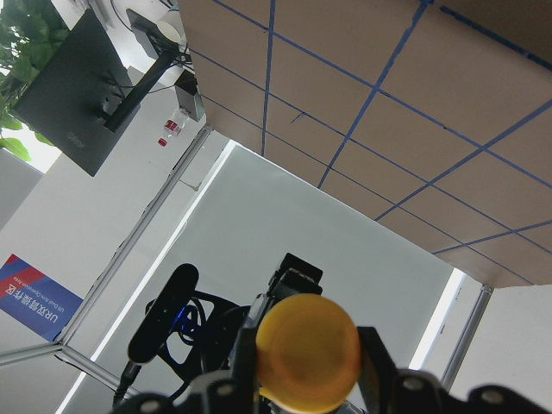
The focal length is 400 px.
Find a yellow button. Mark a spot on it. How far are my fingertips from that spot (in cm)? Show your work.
Where the fingertips would meet: at (307, 351), depth ~ 16.0 cm
Yellow button: at (307, 336), depth ~ 13.7 cm
Forward = object depth - fingertip depth = 13.7 - 16.0 = -2.3 cm
Right of the fingertips ~ -0.2 cm
Down from the fingertips ~ -1.3 cm
Distance = sqrt(forward**2 + right**2 + down**2) = sqrt((-2.3)**2 + (-0.2)**2 + (-1.3)**2) = 2.6 cm
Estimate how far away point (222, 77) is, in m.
1.100
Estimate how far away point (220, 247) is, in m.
2.527
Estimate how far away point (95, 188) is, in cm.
256.8
